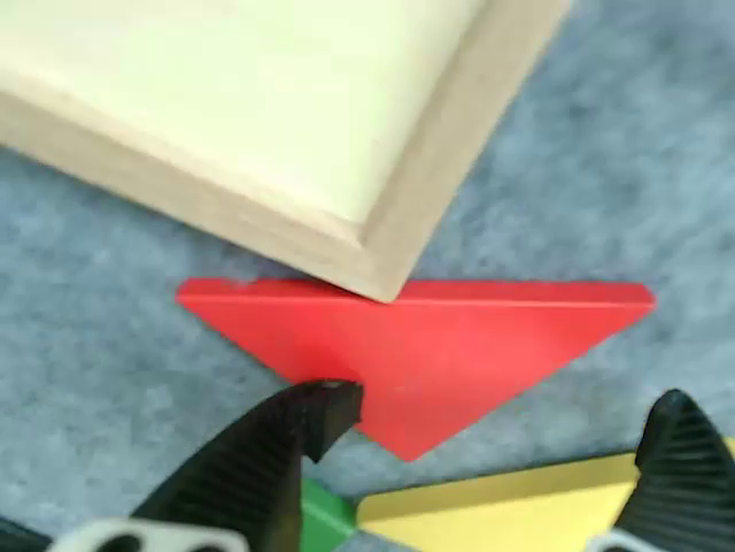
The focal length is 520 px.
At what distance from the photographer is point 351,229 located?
0.09 meters

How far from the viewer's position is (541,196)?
0.09 m

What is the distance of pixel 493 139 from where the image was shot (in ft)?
0.28

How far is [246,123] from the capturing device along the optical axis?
0.08 metres

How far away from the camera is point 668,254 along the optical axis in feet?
0.31

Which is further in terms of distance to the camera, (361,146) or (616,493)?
(616,493)

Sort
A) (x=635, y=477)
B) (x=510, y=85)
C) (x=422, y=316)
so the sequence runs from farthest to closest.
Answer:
1. (x=635, y=477)
2. (x=422, y=316)
3. (x=510, y=85)

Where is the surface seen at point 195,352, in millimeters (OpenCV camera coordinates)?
(-41, 17, 113)

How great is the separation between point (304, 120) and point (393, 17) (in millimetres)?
20

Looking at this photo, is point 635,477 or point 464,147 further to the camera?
point 635,477

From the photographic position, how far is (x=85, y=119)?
82 millimetres

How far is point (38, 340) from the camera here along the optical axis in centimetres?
11.4

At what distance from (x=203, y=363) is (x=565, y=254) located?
79 mm

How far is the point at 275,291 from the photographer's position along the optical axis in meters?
0.10

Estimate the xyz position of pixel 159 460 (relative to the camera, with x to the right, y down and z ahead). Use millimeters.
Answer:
(-58, 48, 135)

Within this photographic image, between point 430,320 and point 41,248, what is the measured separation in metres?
0.08

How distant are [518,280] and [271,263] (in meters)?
0.05

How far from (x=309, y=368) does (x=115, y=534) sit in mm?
45

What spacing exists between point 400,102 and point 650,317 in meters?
0.07

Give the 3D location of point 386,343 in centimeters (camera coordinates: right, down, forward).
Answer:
(0.1, 1.3, 10.0)

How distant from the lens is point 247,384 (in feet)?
0.39

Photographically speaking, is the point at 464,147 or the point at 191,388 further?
the point at 191,388

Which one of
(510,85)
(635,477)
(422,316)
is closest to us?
(510,85)
